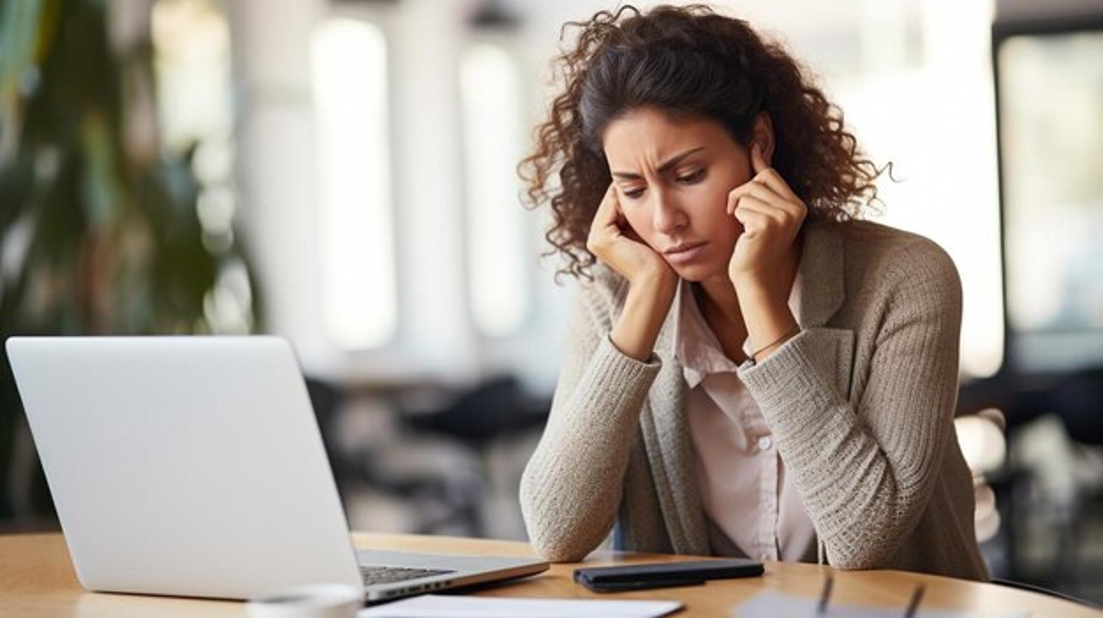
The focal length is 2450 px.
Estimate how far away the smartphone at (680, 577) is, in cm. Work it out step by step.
Edge pixels: (575, 582), (764, 567)
Real span parallel to the image plane ≈ 15.0 cm
Apparent span = √((764 − 575)² + (582 − 567)²) = 190 px
Depth = focal length × real span ÷ apparent span = 2450 × 15.0 ÷ 190 = 193.4 cm
